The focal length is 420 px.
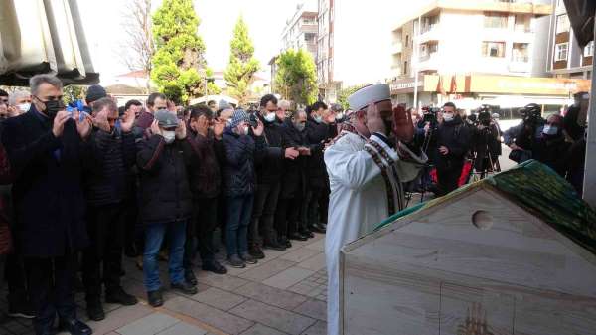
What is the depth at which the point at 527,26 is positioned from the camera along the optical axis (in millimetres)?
39188

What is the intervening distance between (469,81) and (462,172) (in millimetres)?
28059

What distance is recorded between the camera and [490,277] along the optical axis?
3.76ft

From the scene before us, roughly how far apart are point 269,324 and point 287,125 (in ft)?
10.2

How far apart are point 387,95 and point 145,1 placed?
27.8 m

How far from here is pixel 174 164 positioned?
4.14 m

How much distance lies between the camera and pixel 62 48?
138 inches

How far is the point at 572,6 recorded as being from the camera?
9.48 ft

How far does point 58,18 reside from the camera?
3.37 meters

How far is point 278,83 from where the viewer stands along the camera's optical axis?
150 feet

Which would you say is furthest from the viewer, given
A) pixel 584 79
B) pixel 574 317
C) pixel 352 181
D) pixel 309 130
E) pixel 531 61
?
pixel 531 61

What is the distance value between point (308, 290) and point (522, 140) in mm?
4865

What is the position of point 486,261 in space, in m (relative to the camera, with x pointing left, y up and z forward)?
(-0.52, -0.26, 1.15)

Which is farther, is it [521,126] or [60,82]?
[521,126]

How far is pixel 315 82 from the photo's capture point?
45.6 metres

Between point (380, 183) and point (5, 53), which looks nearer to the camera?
point (380, 183)

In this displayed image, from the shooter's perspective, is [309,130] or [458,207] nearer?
[458,207]

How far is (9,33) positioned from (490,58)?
41848 mm

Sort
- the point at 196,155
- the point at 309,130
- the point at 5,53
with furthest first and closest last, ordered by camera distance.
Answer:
the point at 309,130
the point at 196,155
the point at 5,53

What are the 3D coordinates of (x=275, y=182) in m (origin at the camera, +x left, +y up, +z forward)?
(0.31, -0.21, 5.78)

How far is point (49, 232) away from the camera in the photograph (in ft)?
10.5

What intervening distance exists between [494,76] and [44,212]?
124ft

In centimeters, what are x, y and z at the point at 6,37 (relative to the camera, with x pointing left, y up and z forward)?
(213, 95, 306)
